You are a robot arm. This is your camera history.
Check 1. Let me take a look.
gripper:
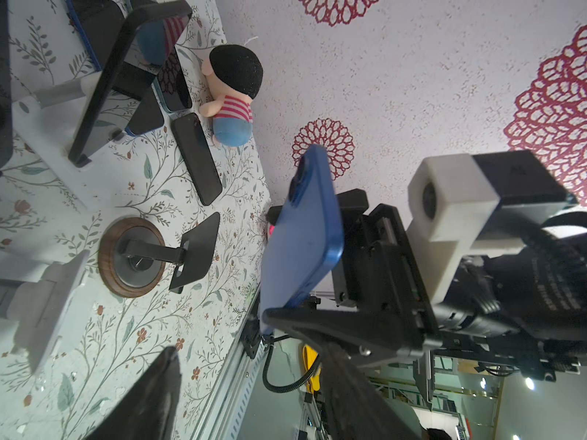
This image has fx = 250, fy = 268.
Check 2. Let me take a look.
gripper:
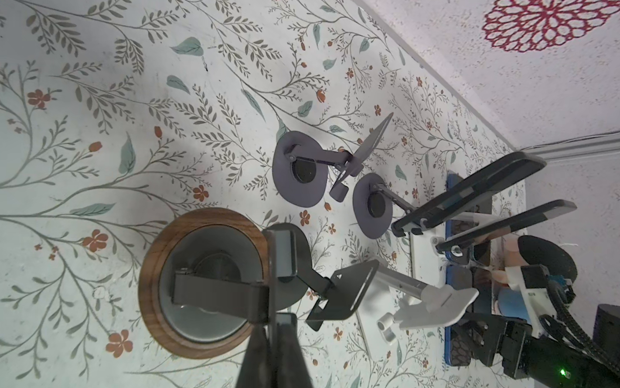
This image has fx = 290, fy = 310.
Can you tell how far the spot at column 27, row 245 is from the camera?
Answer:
18.1 centimeters
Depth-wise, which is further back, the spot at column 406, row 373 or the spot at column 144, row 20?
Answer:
the spot at column 406, row 373
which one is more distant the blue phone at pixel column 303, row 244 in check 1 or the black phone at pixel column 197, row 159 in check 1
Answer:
the black phone
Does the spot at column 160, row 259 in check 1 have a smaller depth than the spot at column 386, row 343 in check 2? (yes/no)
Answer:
yes
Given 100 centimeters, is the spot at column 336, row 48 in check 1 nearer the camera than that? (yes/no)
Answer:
yes
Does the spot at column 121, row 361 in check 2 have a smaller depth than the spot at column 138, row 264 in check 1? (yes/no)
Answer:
yes
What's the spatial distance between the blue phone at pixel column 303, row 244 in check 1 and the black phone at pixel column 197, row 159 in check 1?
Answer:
35.0 centimeters
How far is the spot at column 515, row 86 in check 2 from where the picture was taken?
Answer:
66.3 centimeters
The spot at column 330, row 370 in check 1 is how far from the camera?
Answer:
7.9 centimeters
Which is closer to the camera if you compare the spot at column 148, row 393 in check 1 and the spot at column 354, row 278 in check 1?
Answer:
the spot at column 148, row 393 in check 1
